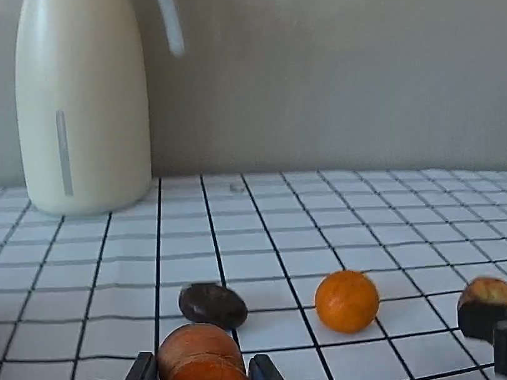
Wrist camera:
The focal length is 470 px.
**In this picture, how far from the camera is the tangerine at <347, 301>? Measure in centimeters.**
26 cm

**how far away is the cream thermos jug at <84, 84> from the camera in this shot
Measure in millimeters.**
386 mm

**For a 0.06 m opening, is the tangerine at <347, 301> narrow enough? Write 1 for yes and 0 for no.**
1

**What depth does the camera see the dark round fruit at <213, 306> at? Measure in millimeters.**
273 mm

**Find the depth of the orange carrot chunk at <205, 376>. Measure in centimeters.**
13 cm

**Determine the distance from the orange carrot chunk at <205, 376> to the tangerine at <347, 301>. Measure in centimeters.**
16 cm

